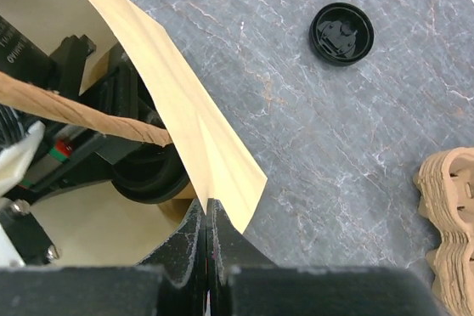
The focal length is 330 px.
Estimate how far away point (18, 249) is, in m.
0.11
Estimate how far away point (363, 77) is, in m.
0.49
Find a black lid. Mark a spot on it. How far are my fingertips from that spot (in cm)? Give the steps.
Where the fingertips would meet: pixel (207, 205), depth: about 14.9 cm
Black lid: pixel (341, 30), depth: about 48.1 cm
Forward = object depth - fingertip depth = 48.1 - 14.9 = 33.2 cm
Right of the fingertips: about 19.0 cm
Down from the fingertips: about -20.8 cm
Distance = sqrt(forward^2 + right^2 + down^2) = sqrt(33.2^2 + 19.0^2 + (-20.8)^2) = 43.5 cm
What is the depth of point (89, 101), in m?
0.17
